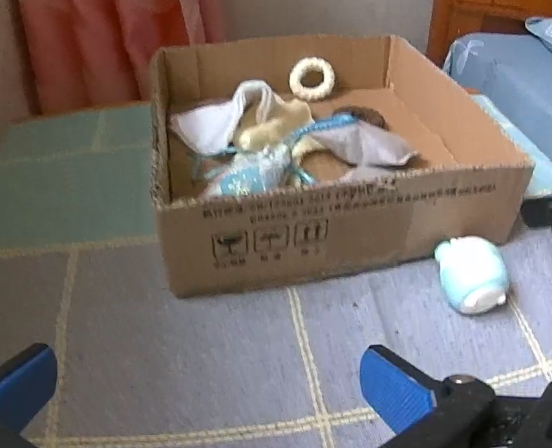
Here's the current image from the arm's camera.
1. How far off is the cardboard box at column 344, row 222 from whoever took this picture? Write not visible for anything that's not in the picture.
approx. 289 mm
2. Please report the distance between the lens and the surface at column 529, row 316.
approx. 303 mm
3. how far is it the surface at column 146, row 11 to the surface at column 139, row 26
approx. 27 mm
